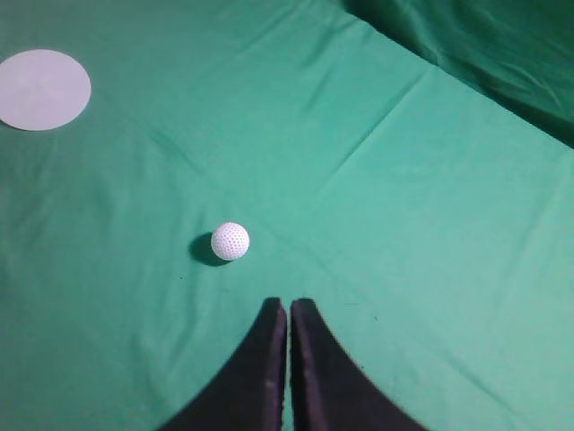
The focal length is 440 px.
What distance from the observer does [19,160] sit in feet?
1.726

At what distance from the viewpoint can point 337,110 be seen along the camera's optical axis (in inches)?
23.61

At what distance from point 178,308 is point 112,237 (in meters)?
0.112

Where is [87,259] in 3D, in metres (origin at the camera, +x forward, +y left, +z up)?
(0.473, 0.215, -0.063)

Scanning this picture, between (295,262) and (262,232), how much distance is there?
0.172ft

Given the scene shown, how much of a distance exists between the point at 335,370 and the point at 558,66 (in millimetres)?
633

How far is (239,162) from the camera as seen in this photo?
1.802ft

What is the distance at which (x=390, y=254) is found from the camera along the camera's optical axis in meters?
0.501

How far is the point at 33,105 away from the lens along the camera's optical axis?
1.830 feet

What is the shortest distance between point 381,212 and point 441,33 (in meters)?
0.314

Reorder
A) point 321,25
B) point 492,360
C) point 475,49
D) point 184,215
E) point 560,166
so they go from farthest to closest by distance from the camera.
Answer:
1. point 321,25
2. point 475,49
3. point 560,166
4. point 184,215
5. point 492,360

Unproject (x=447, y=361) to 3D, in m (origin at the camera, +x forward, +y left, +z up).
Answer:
(0.447, -0.160, -0.162)

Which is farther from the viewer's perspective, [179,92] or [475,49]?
[475,49]

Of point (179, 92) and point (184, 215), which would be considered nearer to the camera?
point (184, 215)

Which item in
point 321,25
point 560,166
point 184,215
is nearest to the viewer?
point 184,215

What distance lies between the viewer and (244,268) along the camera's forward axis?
1.577ft

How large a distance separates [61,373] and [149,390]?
8.4cm

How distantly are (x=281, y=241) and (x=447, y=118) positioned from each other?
0.296m

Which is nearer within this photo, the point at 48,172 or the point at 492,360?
the point at 492,360

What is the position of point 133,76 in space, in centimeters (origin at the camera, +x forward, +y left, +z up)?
(60.6, 21.3, 16.8)

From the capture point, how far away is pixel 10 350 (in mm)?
422

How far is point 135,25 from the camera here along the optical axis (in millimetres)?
656

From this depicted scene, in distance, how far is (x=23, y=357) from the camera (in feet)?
1.377
